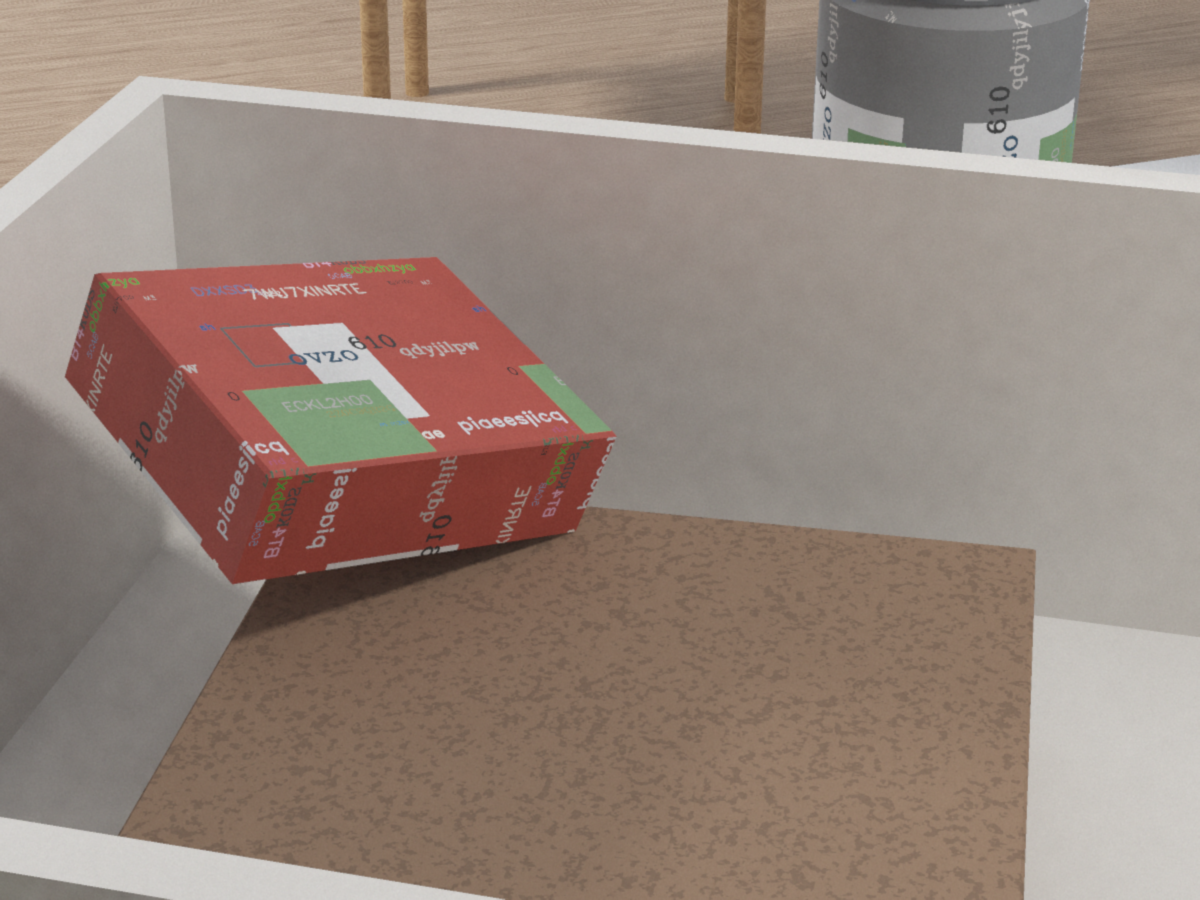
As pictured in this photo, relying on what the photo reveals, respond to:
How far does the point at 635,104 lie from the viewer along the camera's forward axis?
2.812 m

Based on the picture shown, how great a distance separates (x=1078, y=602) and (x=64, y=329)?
10.07 inches

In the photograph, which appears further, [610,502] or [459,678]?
[610,502]

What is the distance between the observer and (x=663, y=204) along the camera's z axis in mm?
572

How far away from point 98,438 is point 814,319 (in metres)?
0.176

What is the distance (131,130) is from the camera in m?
0.574

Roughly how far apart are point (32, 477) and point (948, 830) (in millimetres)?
229

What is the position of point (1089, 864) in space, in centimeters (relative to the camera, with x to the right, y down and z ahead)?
(10.5, 8.9, 51.2)

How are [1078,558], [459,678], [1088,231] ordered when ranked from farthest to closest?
[1078,558]
[1088,231]
[459,678]

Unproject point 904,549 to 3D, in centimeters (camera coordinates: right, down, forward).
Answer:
(6.8, 2.2, 52.9)

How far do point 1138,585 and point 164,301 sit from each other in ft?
0.821

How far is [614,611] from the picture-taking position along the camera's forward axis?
0.505m

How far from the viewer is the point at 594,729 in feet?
1.532

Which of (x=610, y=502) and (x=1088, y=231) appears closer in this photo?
(x=1088, y=231)

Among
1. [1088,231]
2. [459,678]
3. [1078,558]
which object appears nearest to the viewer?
[459,678]

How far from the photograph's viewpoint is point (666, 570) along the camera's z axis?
0.520 meters

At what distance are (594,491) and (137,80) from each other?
6.11 inches

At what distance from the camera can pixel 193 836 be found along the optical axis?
436mm

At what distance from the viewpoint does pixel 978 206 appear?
553 mm

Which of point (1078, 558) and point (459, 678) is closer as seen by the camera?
point (459, 678)

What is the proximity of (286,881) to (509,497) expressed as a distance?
197 millimetres

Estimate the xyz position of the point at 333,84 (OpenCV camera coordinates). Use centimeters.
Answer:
(-32.0, -43.9, 286.4)

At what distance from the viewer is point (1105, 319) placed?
1.832 ft
